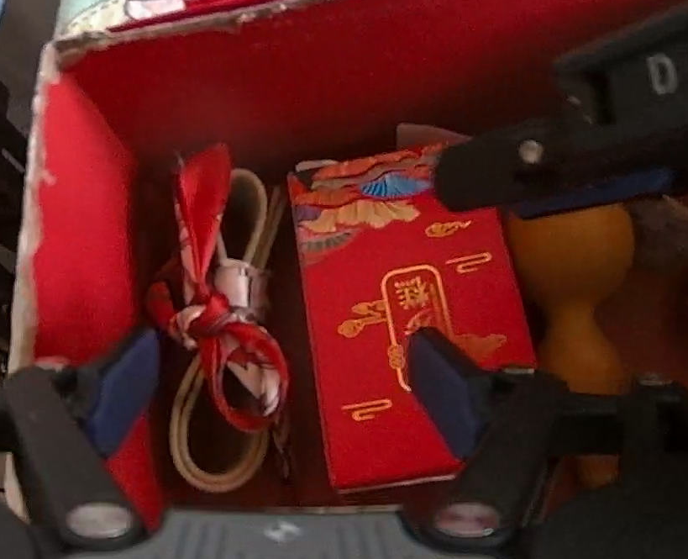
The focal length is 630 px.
camera to the spot at [529, 297] longer than camera to the spot at [115, 17]? Answer yes or no. -> No.
I want to know how far the spot at [186, 18] is from the camera. Answer in centimeters. -> Approximately 19.0cm.
depth from camera for the spot at [423, 28]
Answer in centimeters. -> Approximately 20.8cm.
The spot at [529, 297] and the spot at [279, 82]: distance, in centimeters? -> Approximately 13.0cm.
